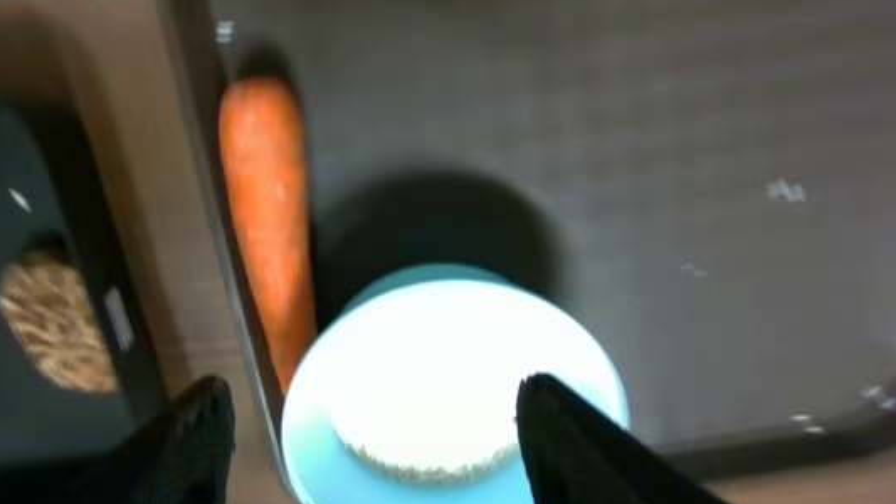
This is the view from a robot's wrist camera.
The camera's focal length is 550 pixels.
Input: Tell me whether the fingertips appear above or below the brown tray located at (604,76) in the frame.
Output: below
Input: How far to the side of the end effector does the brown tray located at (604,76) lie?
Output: right 3 in
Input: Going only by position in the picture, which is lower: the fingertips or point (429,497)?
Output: point (429,497)
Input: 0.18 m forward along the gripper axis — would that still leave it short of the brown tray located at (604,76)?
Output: no
